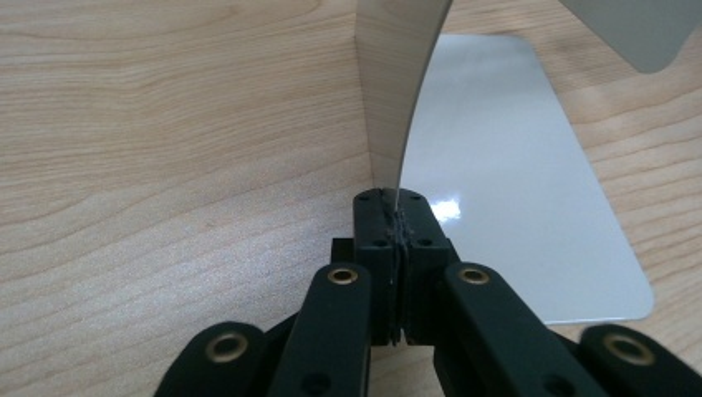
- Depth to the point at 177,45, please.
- ~15.5 cm
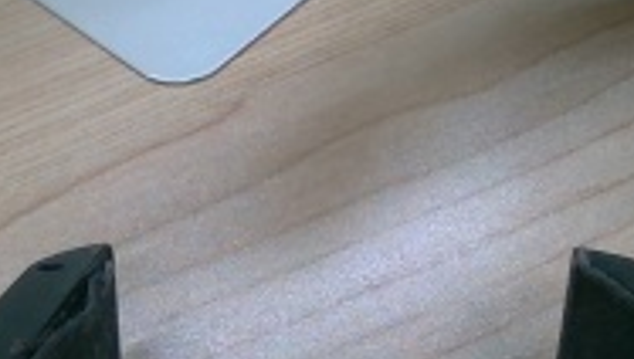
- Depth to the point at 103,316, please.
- ~8.3 cm
